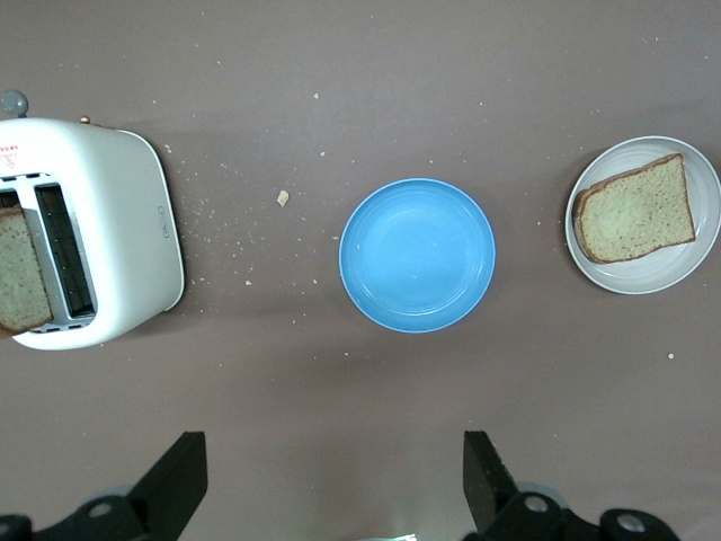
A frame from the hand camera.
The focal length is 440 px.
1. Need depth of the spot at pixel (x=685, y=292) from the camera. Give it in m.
Approximately 0.59 metres.
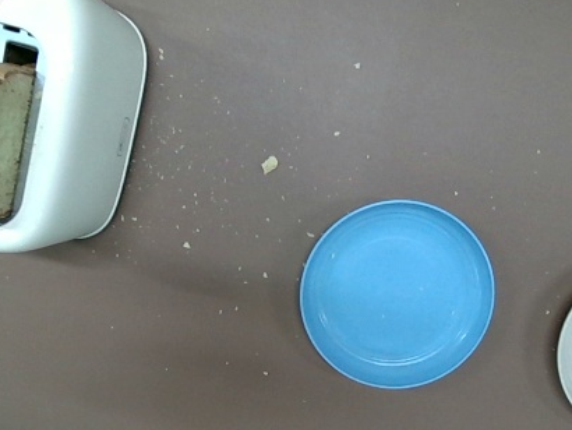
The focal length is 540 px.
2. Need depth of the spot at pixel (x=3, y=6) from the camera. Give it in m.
Approximately 0.40 metres.
